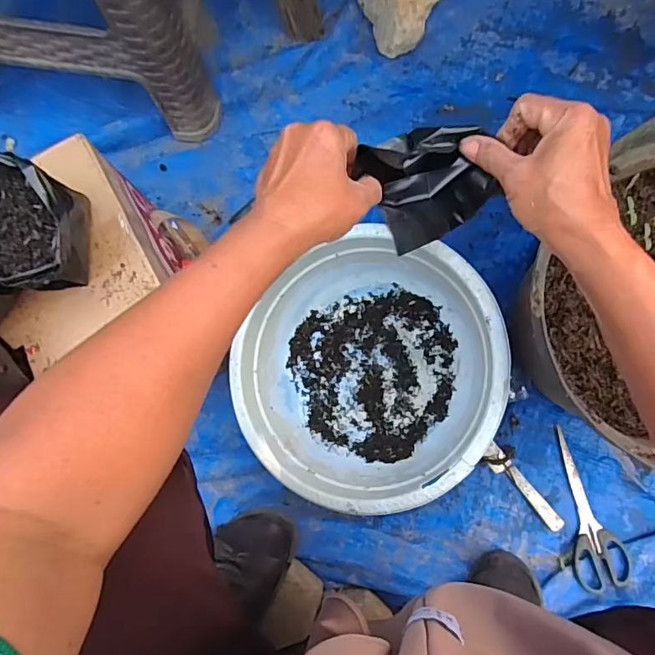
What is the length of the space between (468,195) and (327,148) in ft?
0.424

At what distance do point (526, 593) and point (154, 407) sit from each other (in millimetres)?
517

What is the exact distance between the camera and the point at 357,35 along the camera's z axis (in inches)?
28.00

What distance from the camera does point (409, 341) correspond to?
0.611 m

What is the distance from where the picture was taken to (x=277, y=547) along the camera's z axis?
1.811 feet

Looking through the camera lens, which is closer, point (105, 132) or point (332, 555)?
point (332, 555)

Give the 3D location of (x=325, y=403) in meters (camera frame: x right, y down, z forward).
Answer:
(-0.001, 0.102, 0.635)

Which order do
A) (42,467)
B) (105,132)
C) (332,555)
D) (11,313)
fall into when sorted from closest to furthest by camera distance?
(42,467) < (11,313) < (332,555) < (105,132)

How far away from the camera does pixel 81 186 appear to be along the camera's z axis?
0.510 meters

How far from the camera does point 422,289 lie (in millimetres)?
599

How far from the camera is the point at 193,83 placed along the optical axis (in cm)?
63.6

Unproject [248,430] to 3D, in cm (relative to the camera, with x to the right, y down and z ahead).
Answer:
(-8.8, 11.9, 55.1)

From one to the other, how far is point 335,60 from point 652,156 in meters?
0.440

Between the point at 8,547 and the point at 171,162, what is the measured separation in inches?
24.98

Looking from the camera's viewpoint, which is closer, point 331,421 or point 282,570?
point 282,570

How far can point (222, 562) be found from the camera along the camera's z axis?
0.543 metres

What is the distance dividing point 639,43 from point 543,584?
0.738 m

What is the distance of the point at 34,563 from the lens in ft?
0.622

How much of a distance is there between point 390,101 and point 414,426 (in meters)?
0.453

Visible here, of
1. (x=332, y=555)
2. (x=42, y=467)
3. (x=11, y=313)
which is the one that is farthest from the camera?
(x=332, y=555)

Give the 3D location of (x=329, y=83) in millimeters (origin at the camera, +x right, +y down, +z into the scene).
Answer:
(6, -336, 698)

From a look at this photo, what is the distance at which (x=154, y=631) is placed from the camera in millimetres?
276
